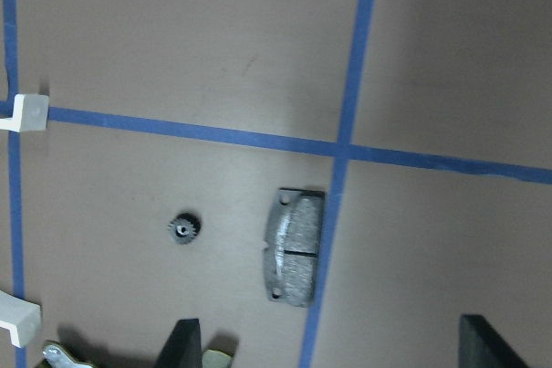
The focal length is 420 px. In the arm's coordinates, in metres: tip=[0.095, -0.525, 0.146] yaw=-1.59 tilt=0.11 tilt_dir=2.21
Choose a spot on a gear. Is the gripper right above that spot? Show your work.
Gear: at (185, 226)
Spot straight below the gripper: (331, 217)
Gap right in the image ≈ -0.106 m
Gap up in the image ≈ -0.006 m
Image right, in the arm's axes = (cos(yaw), sin(yaw)) = (cos(-1.59), sin(-1.59)) = (-0.019, -1.000)
Image up, in the arm's axes = (-sin(yaw), cos(yaw)) = (1.000, -0.019)
Move = gap right × image right + gap up × image up = -0.106 × (-0.019, -1.000) + (-0.006) × (1.000, -0.019) = (-0.004, 0.106) m
New position = tip + move = (0.095, -0.525) + (-0.004, 0.106) = (0.091, -0.419) m
Distance to move = √((-0.004)² + 0.106²) = 0.106 m
Lined up (within 0.02 m)? 0.106 ≥ 0.02, so no
